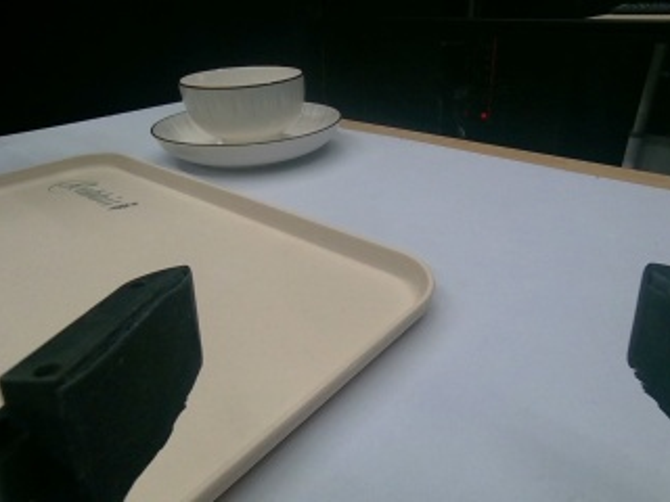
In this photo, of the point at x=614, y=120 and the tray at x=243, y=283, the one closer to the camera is the tray at x=243, y=283.
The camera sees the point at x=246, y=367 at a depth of 192 mm.
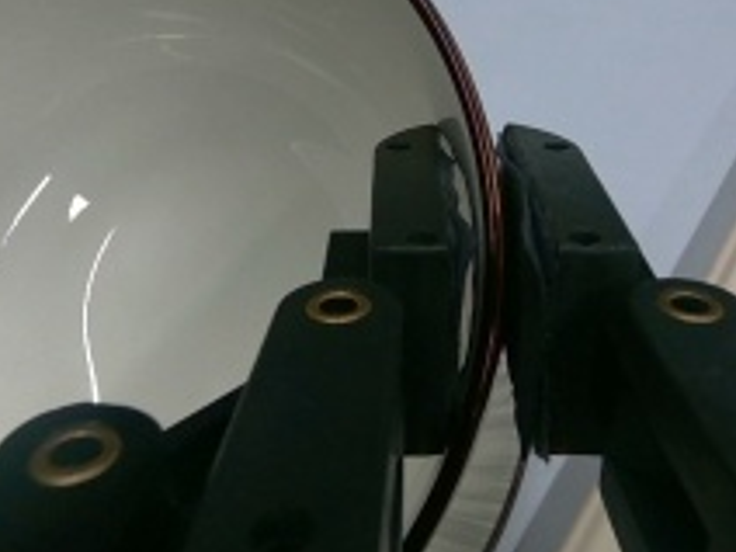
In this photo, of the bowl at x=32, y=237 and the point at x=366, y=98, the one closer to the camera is the point at x=366, y=98.
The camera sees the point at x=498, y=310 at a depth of 91 mm.
